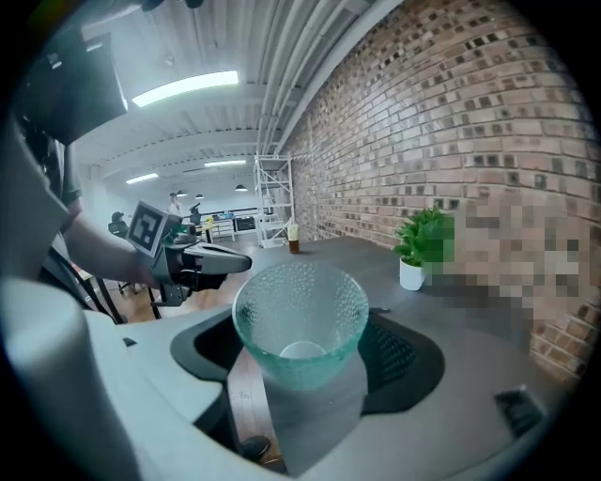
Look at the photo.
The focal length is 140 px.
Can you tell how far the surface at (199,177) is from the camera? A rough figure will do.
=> 4123 millimeters or so.
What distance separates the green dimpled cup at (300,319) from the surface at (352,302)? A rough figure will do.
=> That's roughly 46 millimeters.
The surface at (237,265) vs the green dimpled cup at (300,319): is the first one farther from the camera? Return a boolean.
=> true
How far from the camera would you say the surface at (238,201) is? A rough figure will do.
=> Maybe 4600 millimeters.
